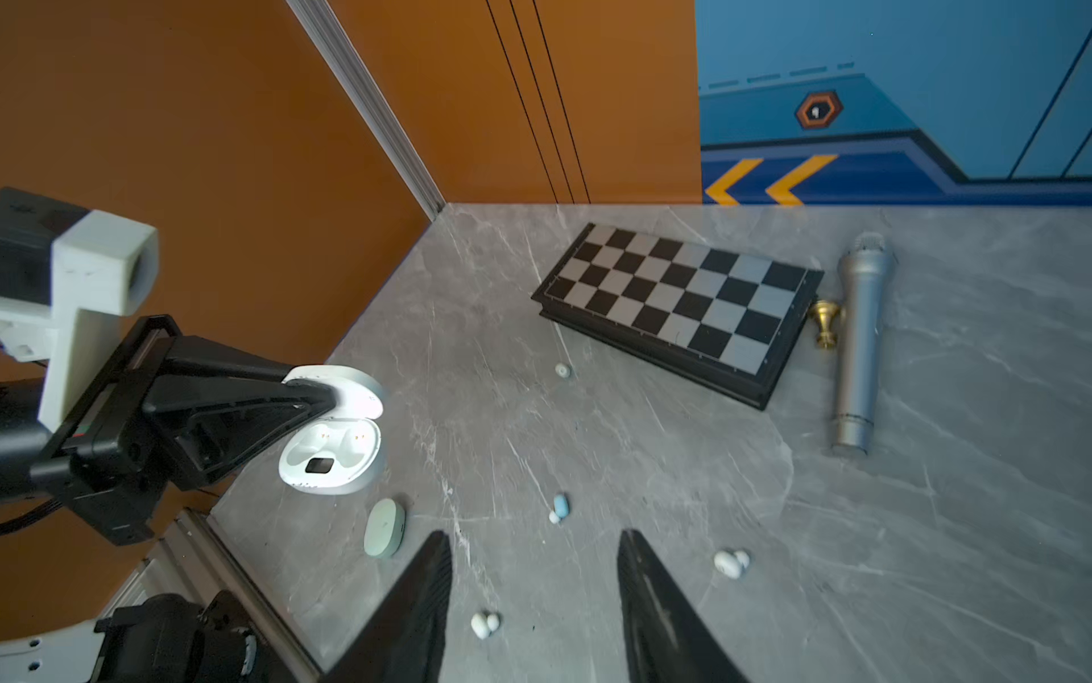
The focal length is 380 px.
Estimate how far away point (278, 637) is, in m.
0.450
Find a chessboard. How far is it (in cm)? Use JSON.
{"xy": [703, 309], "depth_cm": 44.3}
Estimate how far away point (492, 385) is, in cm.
54.5
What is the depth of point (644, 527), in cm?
37.5
